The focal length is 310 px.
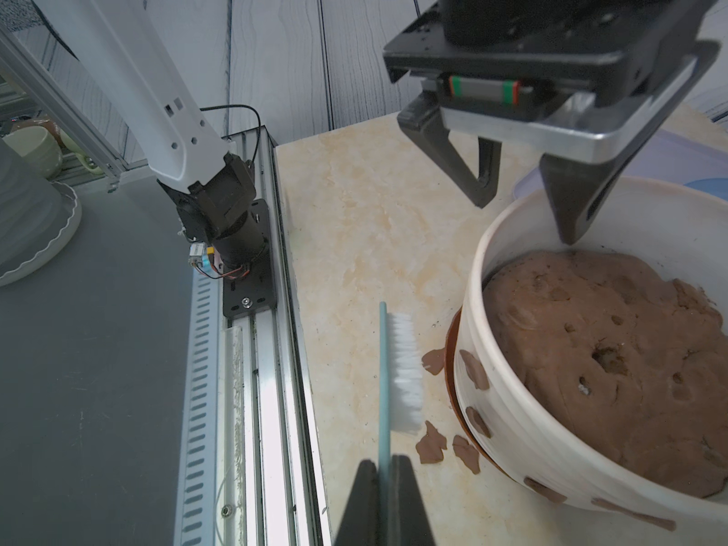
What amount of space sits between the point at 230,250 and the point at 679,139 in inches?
26.40

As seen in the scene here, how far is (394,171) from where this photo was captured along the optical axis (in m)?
0.52

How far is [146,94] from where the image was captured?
0.28 meters

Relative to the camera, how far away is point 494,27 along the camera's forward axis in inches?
3.96

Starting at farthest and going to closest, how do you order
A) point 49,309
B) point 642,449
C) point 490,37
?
point 49,309
point 642,449
point 490,37

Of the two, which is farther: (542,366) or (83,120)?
(83,120)

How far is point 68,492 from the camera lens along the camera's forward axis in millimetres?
332

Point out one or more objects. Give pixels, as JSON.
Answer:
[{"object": "brush", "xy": [403, 374]}]

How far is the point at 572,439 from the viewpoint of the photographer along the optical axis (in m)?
0.13

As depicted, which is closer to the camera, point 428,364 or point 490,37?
point 490,37

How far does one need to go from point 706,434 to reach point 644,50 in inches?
8.07

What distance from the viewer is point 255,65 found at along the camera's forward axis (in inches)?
23.42

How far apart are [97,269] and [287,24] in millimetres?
495

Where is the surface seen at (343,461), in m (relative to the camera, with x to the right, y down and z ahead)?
(-0.020, 0.177, 0.302)

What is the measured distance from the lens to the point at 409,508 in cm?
6.8

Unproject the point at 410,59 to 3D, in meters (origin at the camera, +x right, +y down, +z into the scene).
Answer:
(0.020, -0.082, 0.129)

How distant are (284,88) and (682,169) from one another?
2.195ft

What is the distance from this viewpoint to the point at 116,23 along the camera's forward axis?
24.8 centimetres
